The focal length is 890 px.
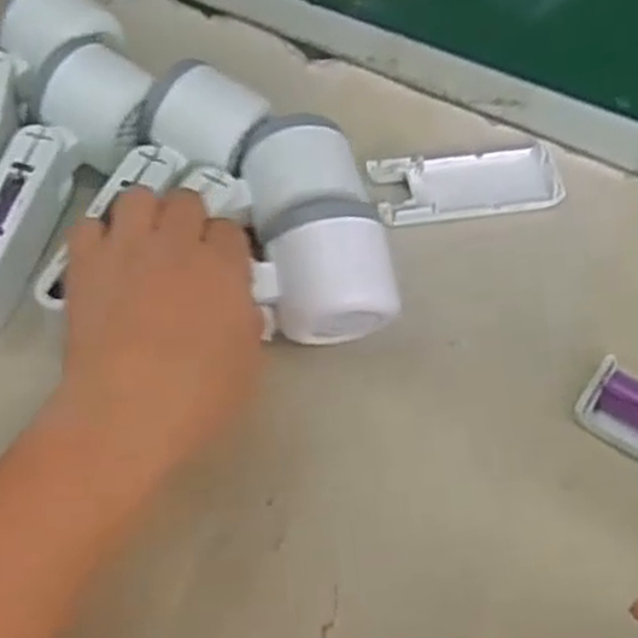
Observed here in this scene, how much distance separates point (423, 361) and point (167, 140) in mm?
173

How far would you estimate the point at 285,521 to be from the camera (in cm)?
38.9

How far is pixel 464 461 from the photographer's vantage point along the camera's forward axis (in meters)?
0.417

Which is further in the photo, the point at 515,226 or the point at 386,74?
the point at 386,74

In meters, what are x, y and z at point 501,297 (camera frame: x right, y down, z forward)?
(0.095, -0.011, 0.471)

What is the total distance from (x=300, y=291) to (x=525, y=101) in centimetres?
22.2

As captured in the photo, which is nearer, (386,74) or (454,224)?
(454,224)

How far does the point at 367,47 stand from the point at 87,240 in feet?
0.873

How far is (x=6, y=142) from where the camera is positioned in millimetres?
446

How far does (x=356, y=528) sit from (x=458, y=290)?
0.145 m

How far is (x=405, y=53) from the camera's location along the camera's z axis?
0.556 metres

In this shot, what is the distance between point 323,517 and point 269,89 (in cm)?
26.5

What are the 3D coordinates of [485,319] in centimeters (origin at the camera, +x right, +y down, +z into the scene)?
(8.6, 0.0, 46.4)

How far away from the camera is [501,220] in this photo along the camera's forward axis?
0.491m

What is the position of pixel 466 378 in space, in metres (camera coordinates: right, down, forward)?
(0.073, 0.030, 0.444)

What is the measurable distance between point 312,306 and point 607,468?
0.511 feet

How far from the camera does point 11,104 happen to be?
0.468 meters

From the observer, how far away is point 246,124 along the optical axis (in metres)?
0.460

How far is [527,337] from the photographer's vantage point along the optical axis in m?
0.461

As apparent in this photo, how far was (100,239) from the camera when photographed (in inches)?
14.26
